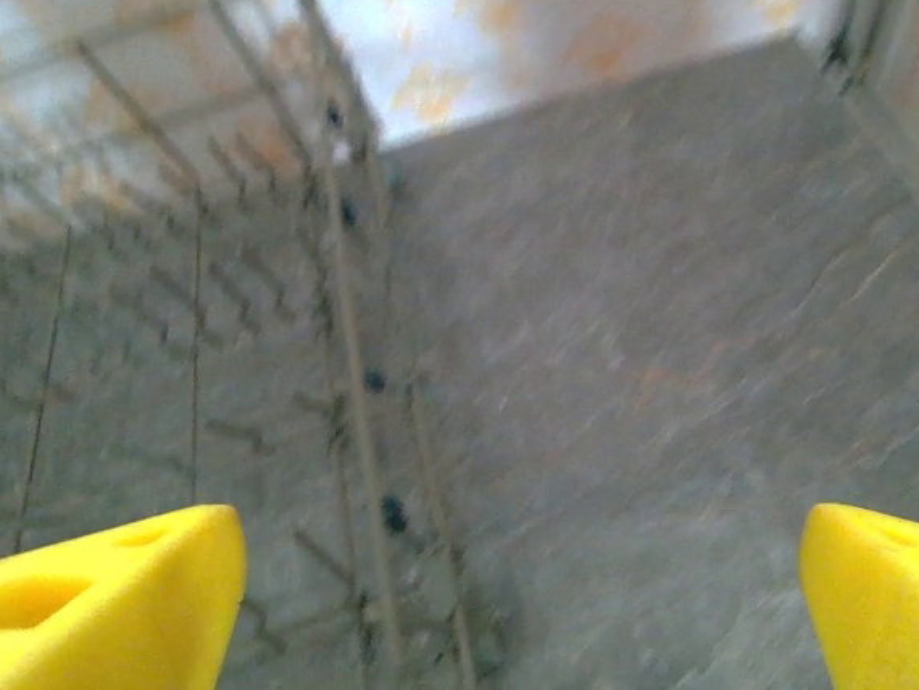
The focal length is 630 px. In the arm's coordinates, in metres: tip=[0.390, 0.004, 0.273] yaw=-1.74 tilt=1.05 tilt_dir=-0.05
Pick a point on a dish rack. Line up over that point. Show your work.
Dish rack: at (212, 339)
Spot straight below the gripper: (632, 657)
Error right in the image ≈ -0.280 m
Error up in the image ≈ 0.203 m
Image right, in the arm's axes = (cos(yaw), sin(yaw)) = (cos(-1.74), sin(-1.74)) = (-0.168, -0.986)
Image up, in the arm's axes = (-sin(yaw), cos(yaw)) = (0.986, -0.168)
Move = error right * image right + error up * image up = -0.280 * (-0.168, -0.986) + 0.203 * (0.986, -0.168) = (0.247, 0.242) m
Goal = tip + move = (0.390, 0.004) + (0.247, 0.242) = (0.637, 0.246) m
Distance to move = sqrt(0.247^2 + 0.242^2) = 0.346 m
Lined up before the move (within 0.02 m)? 0.346 >= 0.02, so no
